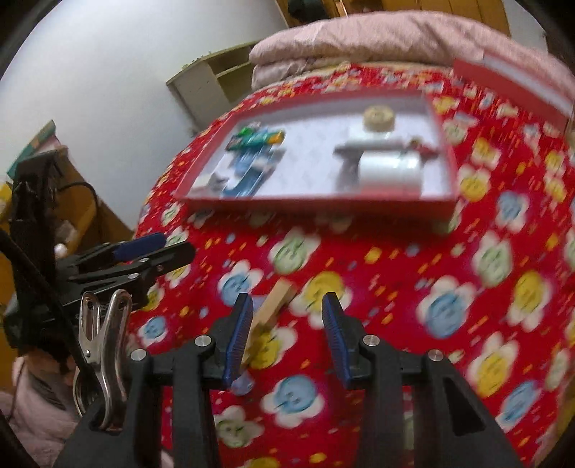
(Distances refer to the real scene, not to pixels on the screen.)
**Question:** distance between the spot at [225, 255] and the spot at [336, 356]?
**Answer:** ~15 cm

**Question:** From where this photo was taken, how far away is the spot at [243, 185]?
**Answer:** ~23 cm

**Question:** depth check: the spot at [225, 255] beyond the spot at [220, 123]? Yes or no?
**Answer:** no

**Question:** is the spot at [135, 131] closer than 200 cm to the camera
Yes or no?
**Answer:** yes

**Question:** What distance separates the spot at [336, 356] from the camera?
**Answer:** ~8 cm

**Question:** What distance separates the spot at [313, 316] from the camera?
**Answer:** ~14 cm

**Question:** For this image, determine the depth of the spot at [166, 111].
**Answer:** ~116 cm

